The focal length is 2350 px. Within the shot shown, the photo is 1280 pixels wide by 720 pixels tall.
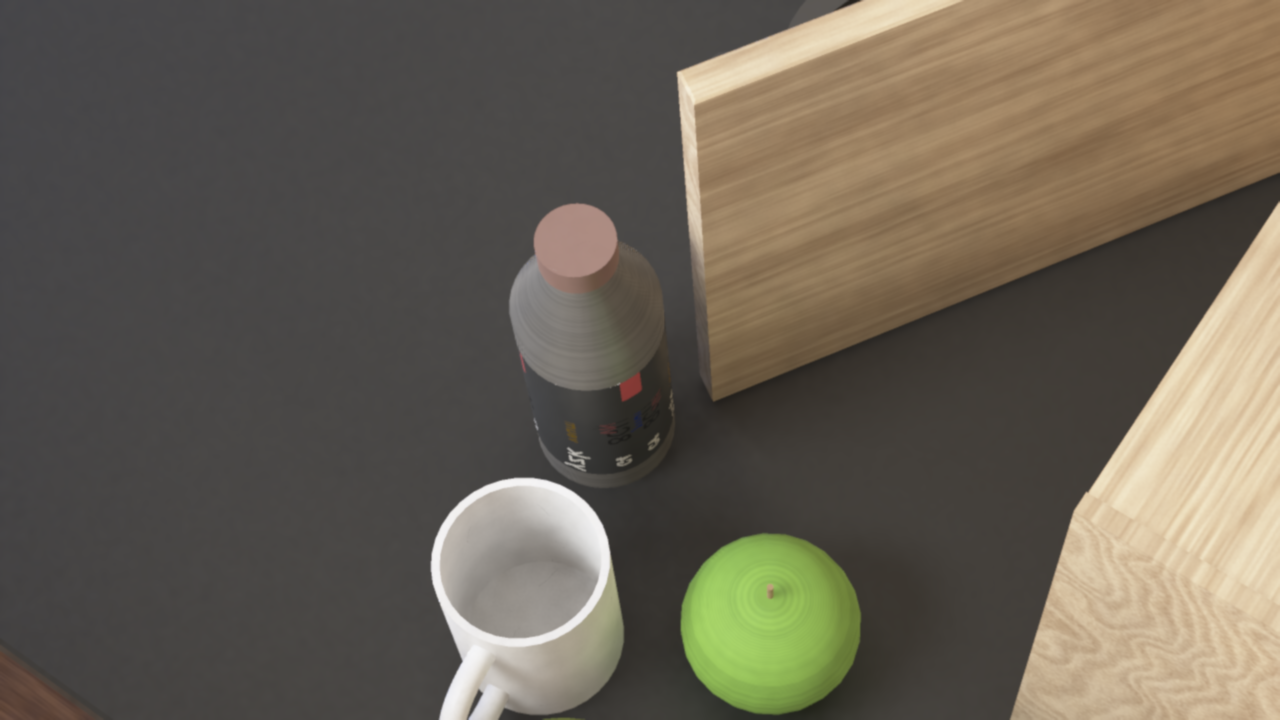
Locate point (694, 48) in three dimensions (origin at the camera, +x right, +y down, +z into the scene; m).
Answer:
(0.025, -0.142, 1.072)

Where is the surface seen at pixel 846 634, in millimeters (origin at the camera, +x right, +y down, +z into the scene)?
(79, 105, 899)

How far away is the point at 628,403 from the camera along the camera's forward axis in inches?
35.95

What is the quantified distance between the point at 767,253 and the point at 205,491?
10.61 inches

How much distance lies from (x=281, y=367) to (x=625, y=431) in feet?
0.561

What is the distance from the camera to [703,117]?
78.7 centimetres

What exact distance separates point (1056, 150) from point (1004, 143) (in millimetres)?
34

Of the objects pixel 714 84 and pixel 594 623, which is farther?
pixel 594 623

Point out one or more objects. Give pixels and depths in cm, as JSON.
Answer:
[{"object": "bottle", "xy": [593, 350], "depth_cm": 87.2}]

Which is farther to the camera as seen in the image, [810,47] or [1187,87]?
[1187,87]

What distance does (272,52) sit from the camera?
1084 mm

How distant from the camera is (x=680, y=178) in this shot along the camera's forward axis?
1044 mm

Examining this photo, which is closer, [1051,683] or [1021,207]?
[1051,683]

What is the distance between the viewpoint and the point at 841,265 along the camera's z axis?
92.9 centimetres

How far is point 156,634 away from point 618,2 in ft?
1.170

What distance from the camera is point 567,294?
0.857 metres

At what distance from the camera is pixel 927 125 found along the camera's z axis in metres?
0.856

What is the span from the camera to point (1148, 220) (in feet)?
3.325
